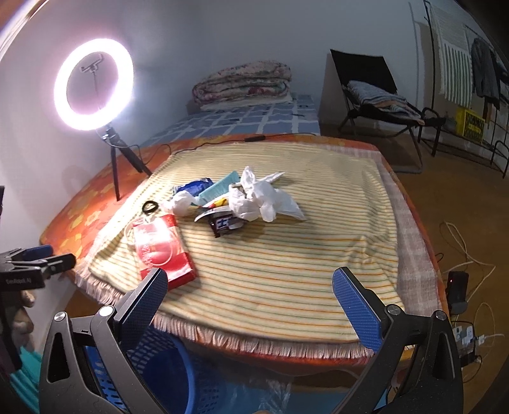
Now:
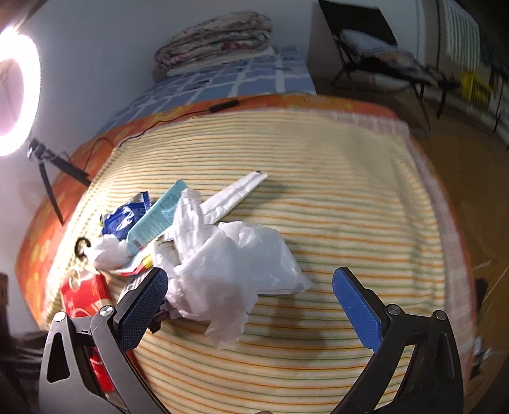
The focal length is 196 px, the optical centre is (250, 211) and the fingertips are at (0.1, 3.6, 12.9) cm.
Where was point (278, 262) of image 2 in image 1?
[289, 203]
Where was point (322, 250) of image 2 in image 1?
[312, 207]
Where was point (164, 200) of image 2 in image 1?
[224, 180]
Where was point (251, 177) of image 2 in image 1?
[276, 173]
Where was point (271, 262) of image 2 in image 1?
[285, 203]
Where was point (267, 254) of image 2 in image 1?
[283, 199]
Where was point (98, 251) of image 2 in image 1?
[179, 197]
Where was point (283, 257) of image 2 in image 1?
[292, 202]
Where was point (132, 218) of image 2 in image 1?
[201, 187]
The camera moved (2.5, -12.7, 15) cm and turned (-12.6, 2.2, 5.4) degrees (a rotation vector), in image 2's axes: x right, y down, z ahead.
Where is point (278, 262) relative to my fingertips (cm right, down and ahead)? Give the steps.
In image 1: (289, 203)
Lens distortion: small
Corrected for the turn = (289, 203) rotated by (12.6, -2.2, -5.4) degrees = (279, 156)
Disparity in y = 156 - 262 = -106 px
Pixels from centre = 156 - 211 = -55 px
Depth = (focal length * move down - pixels from centre * move ahead) / disparity = (196 * (-12.7) - (-55) * 15) / (-106) = (-2489.2 - (-825)) / (-106) = -1664.2 / (-106) = 15.7 cm
Right of the camera = (x - centre x) * depth / focal length = (278 - 250) * 15.7 / 196 = 2.2 cm
Down from the camera = (y - centre y) * depth / focal length = (262 - 211) * 15.7 / 196 = 4.1 cm
From the fingertips = (right, down, depth) - fingertips = (2.2, 4.1, 15.7) - (0.1, 3.6, 12.9) = (2.1, 0.5, 2.8) cm
Between the fingers? no
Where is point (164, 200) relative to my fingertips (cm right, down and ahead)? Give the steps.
In image 1: (224, 180)
Lens distortion: small
Corrected for the turn = (224, 180) rotated by (12.6, -2.2, -5.4) degrees = (209, 136)
Disparity in y = 136 - 200 = -64 px
Pixels from centre = 136 - 211 = -75 px
Depth = (focal length * move down - pixels from centre * move ahead) / disparity = (196 * (-12.7) - (-75) * 15) / (-64) = (-2489.2 - (-1125)) / (-64) = -1364.2 / (-64) = 21.3 cm
Right of the camera ≈ -10.1 cm
Down from the camera ≈ -1.3 cm
From the fingertips = (right, down, depth) - fingertips = (-10.1, -1.3, 21.3) - (0.1, 3.6, 12.9) = (-10.2, -4.9, 8.4) cm
Between the fingers? no
